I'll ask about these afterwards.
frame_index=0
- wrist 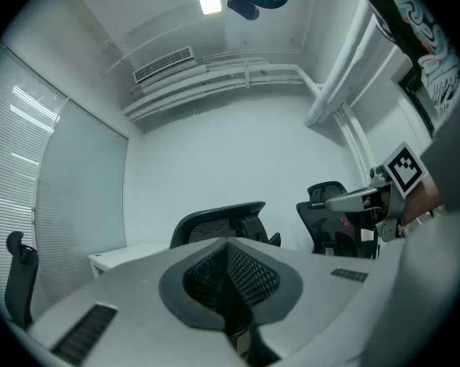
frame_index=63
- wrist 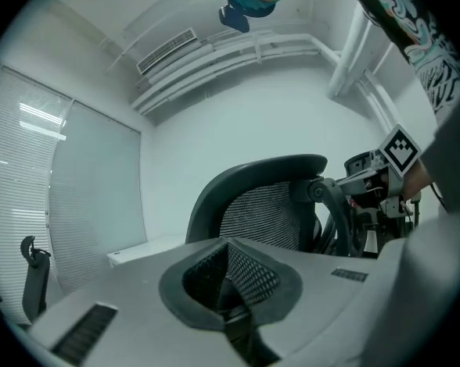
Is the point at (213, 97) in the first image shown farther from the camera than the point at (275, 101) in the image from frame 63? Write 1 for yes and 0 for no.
1
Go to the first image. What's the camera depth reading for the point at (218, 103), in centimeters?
174 cm
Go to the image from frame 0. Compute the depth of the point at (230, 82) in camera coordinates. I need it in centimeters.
136 cm
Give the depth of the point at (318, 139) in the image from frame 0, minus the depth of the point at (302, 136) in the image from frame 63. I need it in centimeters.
26 cm
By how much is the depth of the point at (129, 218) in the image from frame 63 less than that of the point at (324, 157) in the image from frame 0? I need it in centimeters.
22 cm
